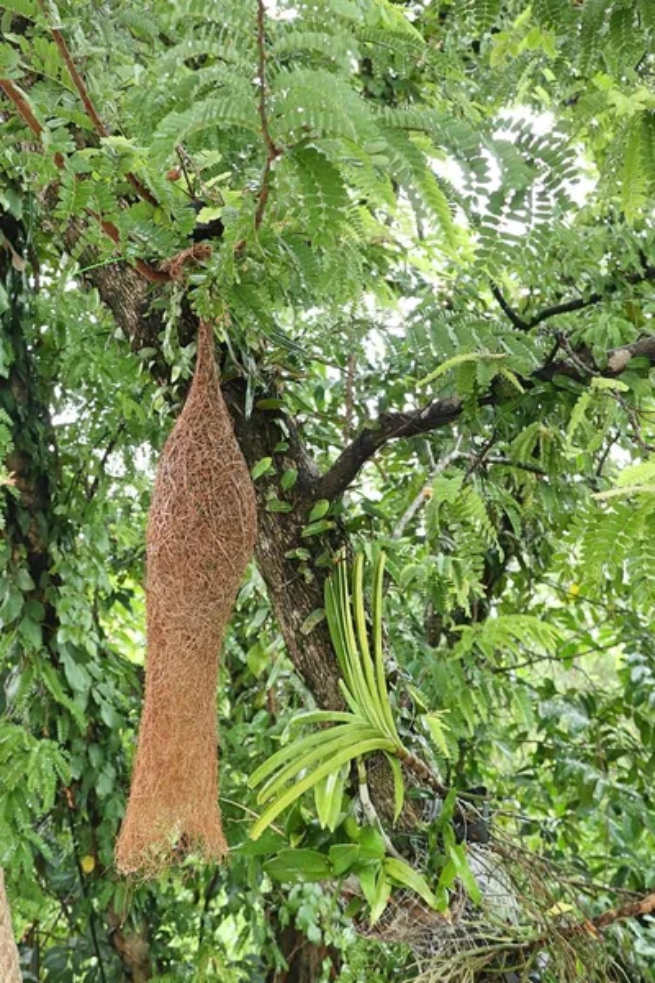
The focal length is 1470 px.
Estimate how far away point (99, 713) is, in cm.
238.4
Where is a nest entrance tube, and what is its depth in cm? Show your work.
Position in the image: (185, 628)
Opposite edges: (161, 869), (210, 328)
Apparent size = √((210 − 161)² + (869 − 328)²) = 543 px
Physical size ≈ 62.4 cm
Distance = focal length × physical size ÷ apparent size = 1470 × 62.4 ÷ 543 = 168.9 cm
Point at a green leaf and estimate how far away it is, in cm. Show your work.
Position in the image: (313, 780)
Opposite edges: (251, 829), (388, 741)
Apparent size = √((388 − 251)² + (829 − 741)²) = 163 px
Physical size ≈ 19.8 cm
Distance = focal length × physical size ÷ apparent size = 1470 × 19.8 ÷ 163 = 178.6 cm
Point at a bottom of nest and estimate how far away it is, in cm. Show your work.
Position in the image: (167, 849)
Opposite edges: (117, 857), (225, 841)
Apparent size = √((225 − 117)² + (857 − 841)²) = 109 px
Physical size ≈ 12.7 cm
Distance = focal length × physical size ÷ apparent size = 1470 × 12.7 ÷ 109 = 171.3 cm
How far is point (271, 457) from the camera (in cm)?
191.7
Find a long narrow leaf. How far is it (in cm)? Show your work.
Position in the image: (379, 646)
Opposite edges: (379, 556), (398, 742)
Apparent size = √((398 − 379)² + (742 − 556)²) = 187 px
Physical size ≈ 24.5 cm
Distance = focal length × physical size ÷ apparent size = 1470 × 24.5 ÷ 187 = 192.6 cm
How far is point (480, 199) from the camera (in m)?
1.424
